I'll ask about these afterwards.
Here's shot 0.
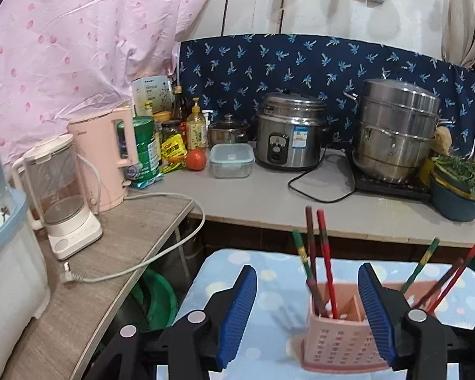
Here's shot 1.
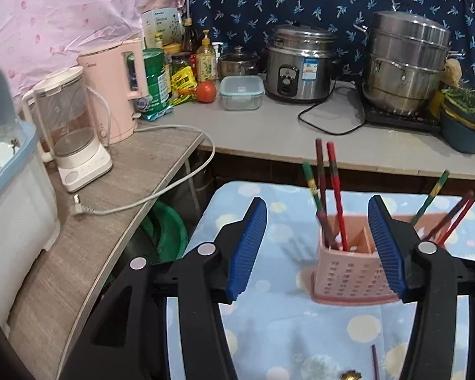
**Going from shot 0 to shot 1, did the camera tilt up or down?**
down

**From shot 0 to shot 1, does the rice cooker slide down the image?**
no

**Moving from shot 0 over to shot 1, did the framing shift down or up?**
down

